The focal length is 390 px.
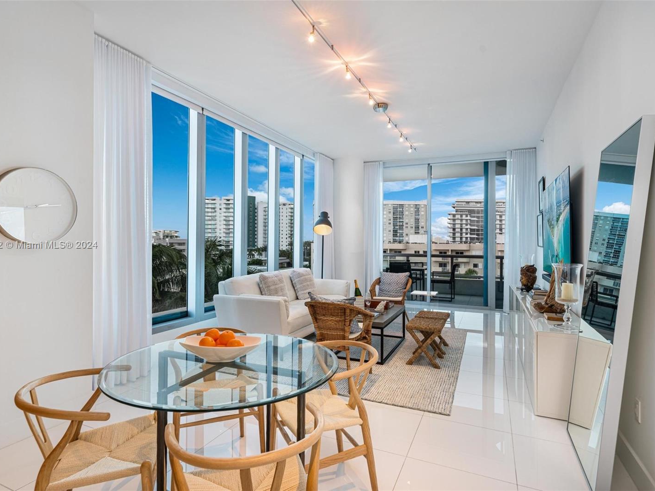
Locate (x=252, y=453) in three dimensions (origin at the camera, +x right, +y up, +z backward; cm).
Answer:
(-44, -123, -231)

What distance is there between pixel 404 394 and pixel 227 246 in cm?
310

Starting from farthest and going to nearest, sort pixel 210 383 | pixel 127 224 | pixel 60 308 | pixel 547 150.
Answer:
pixel 547 150
pixel 127 224
pixel 60 308
pixel 210 383

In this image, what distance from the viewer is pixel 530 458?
91.6 inches

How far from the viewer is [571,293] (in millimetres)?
2809

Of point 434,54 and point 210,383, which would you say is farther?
point 434,54

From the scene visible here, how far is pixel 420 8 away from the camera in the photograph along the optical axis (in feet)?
9.16

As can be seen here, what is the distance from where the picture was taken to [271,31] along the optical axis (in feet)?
10.1

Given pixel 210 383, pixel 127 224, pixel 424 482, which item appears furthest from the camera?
pixel 127 224

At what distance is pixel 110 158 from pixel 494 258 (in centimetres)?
651

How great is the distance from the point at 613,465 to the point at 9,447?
349 centimetres

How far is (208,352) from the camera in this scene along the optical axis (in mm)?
1818

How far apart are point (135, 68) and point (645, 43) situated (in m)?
3.71

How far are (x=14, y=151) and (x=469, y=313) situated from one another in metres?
6.67

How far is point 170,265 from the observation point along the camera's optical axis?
4.49 meters

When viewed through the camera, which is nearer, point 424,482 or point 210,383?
point 210,383

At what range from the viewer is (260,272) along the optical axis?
5635 millimetres

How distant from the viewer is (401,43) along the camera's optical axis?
10.8 feet

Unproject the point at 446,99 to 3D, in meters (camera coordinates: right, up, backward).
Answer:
(1.36, 1.68, -4.54)

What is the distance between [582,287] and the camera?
2.95 m

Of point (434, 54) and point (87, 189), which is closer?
point (87, 189)

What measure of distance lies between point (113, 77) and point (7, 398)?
8.34ft

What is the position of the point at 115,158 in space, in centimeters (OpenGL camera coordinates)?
(-181, 75, -331)
